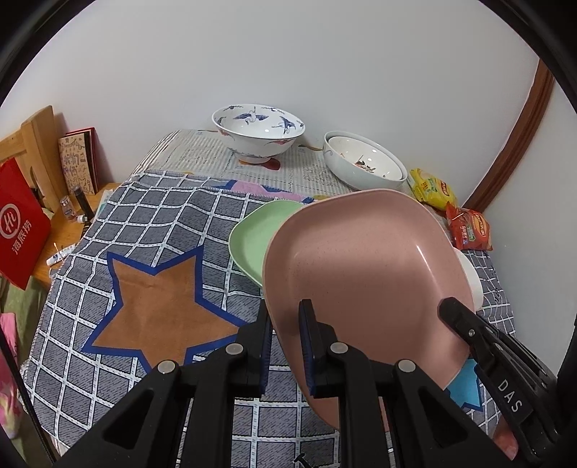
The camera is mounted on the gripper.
depth from camera for the surface at (153, 331)
Tell me briefly.
Answer: The depth of the surface at (153, 331) is 189mm.
Identify whichever of the surface at (240, 188) and the surface at (192, 94) lies farther from the camera. Answer in a sentence.
Answer: For the surface at (240, 188) versus the surface at (192, 94), the deeper object is the surface at (192, 94).
Estimate depth: the surface at (155, 310). Tell me briefly.
Answer: The depth at the surface at (155, 310) is 197mm.
I'd like the distance from the camera to the surface at (276, 284). Answer in a sentence.
Answer: The estimated depth of the surface at (276, 284) from the camera is 124mm.
What's the length of the vector from the surface at (155, 310) to the surface at (276, 284)? Answer in a sentence.
Answer: As the crow flies, the surface at (155, 310) to the surface at (276, 284) is 155mm.
How far does the surface at (237, 155) sit from the surface at (240, 188)? Answer in a sentence.
Answer: Going straight from the surface at (240, 188) to the surface at (237, 155) covers 122mm.
What's the z-distance of the surface at (237, 155) from the camera? Answer in a sentence.
Answer: The camera's distance to the surface at (237, 155) comes out to 409mm.
